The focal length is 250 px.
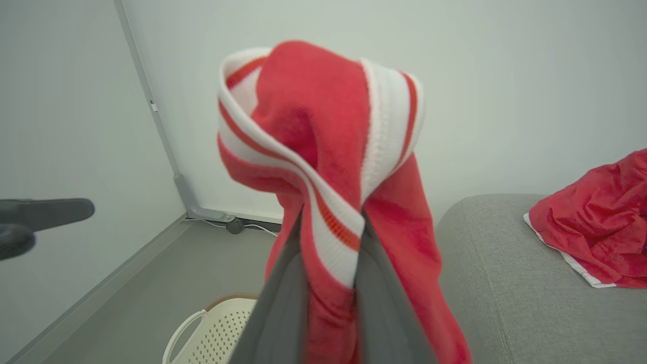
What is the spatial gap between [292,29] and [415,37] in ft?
0.882

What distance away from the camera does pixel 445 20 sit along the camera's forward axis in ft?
1.568

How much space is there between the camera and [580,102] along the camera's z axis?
471 millimetres

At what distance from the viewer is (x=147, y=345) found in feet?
1.765

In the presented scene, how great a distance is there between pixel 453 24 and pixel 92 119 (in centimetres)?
83.1

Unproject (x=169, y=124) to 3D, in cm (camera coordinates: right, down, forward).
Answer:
(-48.0, -17.6, 77.1)

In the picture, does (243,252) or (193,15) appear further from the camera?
(243,252)

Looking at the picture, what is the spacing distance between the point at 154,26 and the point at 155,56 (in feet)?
0.253

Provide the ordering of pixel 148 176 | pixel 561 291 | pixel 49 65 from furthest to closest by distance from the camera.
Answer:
pixel 148 176
pixel 49 65
pixel 561 291

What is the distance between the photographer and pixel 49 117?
1.641 ft

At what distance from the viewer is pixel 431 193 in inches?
25.49

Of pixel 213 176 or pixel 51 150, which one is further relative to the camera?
pixel 213 176

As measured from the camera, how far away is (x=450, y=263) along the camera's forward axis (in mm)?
381

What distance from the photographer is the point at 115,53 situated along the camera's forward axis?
0.617 m

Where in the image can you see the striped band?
(384,126)

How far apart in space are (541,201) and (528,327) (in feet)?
0.607

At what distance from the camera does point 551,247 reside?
0.995ft

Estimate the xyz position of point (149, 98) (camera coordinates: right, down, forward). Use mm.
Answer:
(-507, -241, 719)
